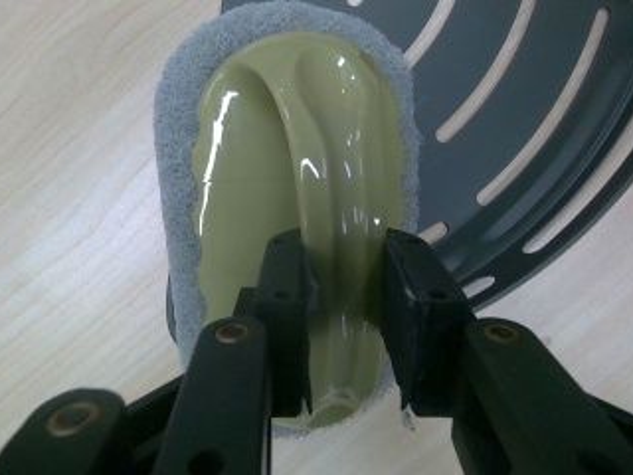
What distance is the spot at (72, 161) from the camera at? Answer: It's about 20.6 cm away.
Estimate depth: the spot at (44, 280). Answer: Depth: 21.3 cm.
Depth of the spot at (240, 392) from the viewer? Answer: I'd say 5.8 cm.
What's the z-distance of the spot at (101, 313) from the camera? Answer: About 21.8 cm from the camera.
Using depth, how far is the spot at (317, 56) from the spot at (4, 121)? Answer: Around 18.0 cm.
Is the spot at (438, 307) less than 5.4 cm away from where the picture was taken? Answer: No.
